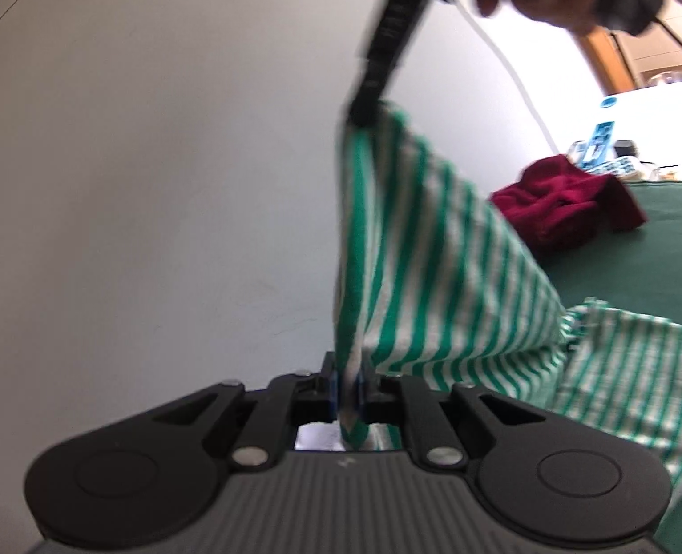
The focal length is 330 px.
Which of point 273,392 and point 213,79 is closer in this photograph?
point 273,392

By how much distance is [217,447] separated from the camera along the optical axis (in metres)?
0.068

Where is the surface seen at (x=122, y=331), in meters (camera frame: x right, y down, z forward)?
(-0.401, 0.098, 0.505)

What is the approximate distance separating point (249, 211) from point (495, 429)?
0.553m

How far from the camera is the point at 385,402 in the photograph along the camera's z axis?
96 mm

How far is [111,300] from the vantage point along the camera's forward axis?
1.621 ft

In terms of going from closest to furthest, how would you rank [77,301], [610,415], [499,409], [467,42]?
[499,409] < [610,415] < [77,301] < [467,42]

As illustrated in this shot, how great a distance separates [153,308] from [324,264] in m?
0.328

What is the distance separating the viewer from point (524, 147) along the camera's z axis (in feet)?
2.454

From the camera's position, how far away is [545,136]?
774 mm

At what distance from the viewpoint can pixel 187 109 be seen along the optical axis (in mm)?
496

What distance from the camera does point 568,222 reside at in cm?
40.0

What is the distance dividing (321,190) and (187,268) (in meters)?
0.281

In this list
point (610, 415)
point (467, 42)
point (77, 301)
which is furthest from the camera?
point (467, 42)

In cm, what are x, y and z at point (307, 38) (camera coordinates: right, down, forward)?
(-7.1, -48.2, 54.4)

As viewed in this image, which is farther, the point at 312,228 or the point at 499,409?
the point at 312,228

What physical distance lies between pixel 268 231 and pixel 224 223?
8.0cm

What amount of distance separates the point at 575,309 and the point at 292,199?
0.484 metres

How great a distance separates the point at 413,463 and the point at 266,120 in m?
0.604

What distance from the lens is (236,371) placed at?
584mm

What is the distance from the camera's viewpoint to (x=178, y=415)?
0.075 m

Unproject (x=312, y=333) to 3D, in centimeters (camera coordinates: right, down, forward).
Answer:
(-5.4, 10.6, 62.2)
